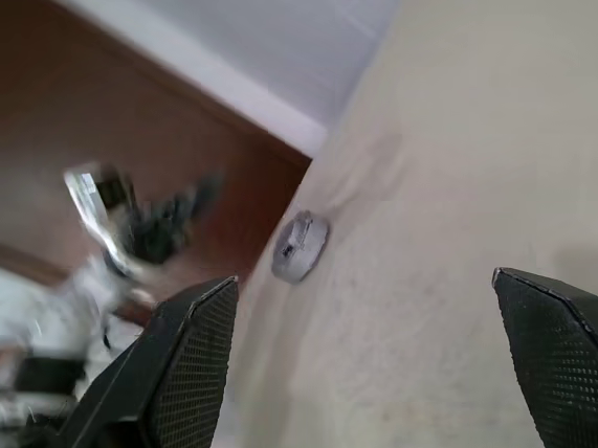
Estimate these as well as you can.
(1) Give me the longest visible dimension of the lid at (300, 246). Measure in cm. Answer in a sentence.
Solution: Physically, the lid at (300, 246) is about 9.4 centimetres in length.
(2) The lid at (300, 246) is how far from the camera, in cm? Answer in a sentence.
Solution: The estimated depth of the lid at (300, 246) from the camera is 51.0 centimetres.
